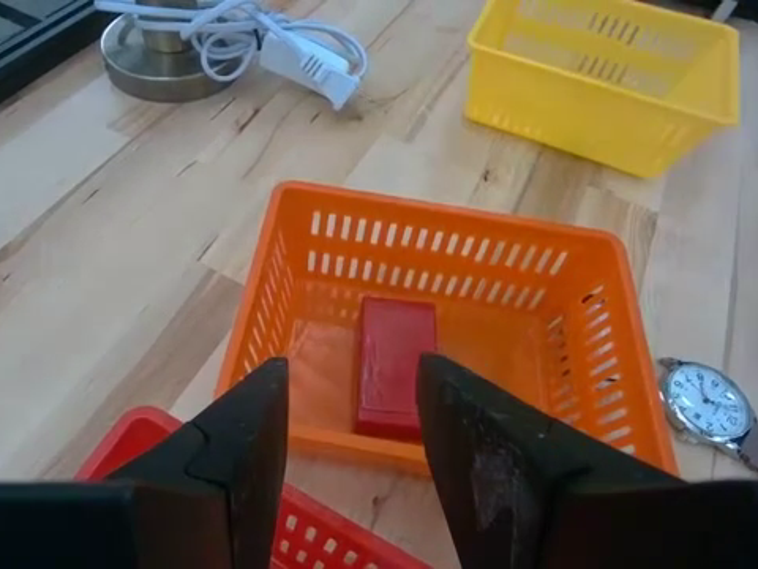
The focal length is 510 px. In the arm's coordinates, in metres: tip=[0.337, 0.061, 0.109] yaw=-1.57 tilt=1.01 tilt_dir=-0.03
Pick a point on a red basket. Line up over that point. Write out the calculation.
Red basket: at (319, 539)
Where the gripper would land: (322, 520)
Gap right in the picture ≈ -0.004 m
Gap up in the picture ≈ -0.017 m
Picture right, in the arm's axes = (cos(yaw), sin(yaw)) = (cos(-1.57), sin(-1.57)) = (0.001, -1.000)
Picture up, in the arm's axes = (-sin(yaw), cos(yaw)) = (1.000, 0.001)
Move = gap right × picture right + gap up × picture up = -0.004 × (0.001, -1.000) + (-0.017) × (1.000, 0.001) = (-0.017, 0.004) m
Target = tip + move = (0.337, 0.061) + (-0.017, 0.004) = (0.320, 0.065) m
Length of the move = √((-0.017)² + 0.004²) = 0.017 m
Lined up already (within 0.02 m)? 0.017 < 0.02, so yes
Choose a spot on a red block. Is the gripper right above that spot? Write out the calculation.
Red block: at (397, 323)
Where the gripper would land: (322, 520)
Gap right in the picture ≈ 0.033 m
Gap up in the picture ≈ 0.081 m
Picture right, in the arm's axes = (cos(yaw), sin(yaw)) = (cos(-1.57), sin(-1.57)) = (0.001, -1.000)
Picture up, in the arm's axes = (-sin(yaw), cos(yaw)) = (1.000, 0.001)
Move = gap right × picture right + gap up × picture up = 0.033 × (0.001, -1.000) + 0.081 × (1.000, 0.001) = (0.081, -0.033) m
Target = tip + move = (0.337, 0.061) + (0.081, -0.033) = (0.418, 0.028) m
Length of the move = √(0.081² + (-0.033)²) = 0.087 m
Lined up (within 0.02 m)? 0.087 ≥ 0.02, so no
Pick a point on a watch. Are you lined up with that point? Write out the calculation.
Watch: at (709, 411)
Where the gripper would land: (322, 520)
Gap right in the picture ≈ 0.177 m
Gap up in the picture ≈ 0.047 m
Picture right, in the arm's axes = (cos(yaw), sin(yaw)) = (cos(-1.57), sin(-1.57)) = (0.001, -1.000)
Picture up, in the arm's axes = (-sin(yaw), cos(yaw)) = (1.000, 0.001)
Move = gap right × picture right + gap up × picture up = 0.177 × (0.001, -1.000) + 0.047 × (1.000, 0.001) = (0.047, -0.177) m
Target = tip + move = (0.337, 0.061) + (0.047, -0.177) = (0.384, -0.116) m
Length of the move = √(0.047² + (-0.177)²) = 0.183 m
Lined up (within 0.02 m)? 0.183 ≥ 0.02, so no
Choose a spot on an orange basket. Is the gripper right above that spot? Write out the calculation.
Orange basket: at (523, 282)
Where the gripper would land: (322, 520)
Gap right in the picture ≈ 0.096 m
Gap up in the picture ≈ 0.103 m
Picture right, in the arm's axes = (cos(yaw), sin(yaw)) = (cos(-1.57), sin(-1.57)) = (0.001, -1.000)
Picture up, in the arm's axes = (-sin(yaw), cos(yaw)) = (1.000, 0.001)
Move = gap right × picture right + gap up × picture up = 0.096 × (0.001, -1.000) + 0.103 × (1.000, 0.001) = (0.103, -0.096) m
Target = tip + move = (0.337, 0.061) + (0.103, -0.096) = (0.440, -0.035) m
Length of the move = √(0.103² + (-0.096)²) = 0.141 m
Lined up (within 0.02 m)? 0.141 ≥ 0.02, so no
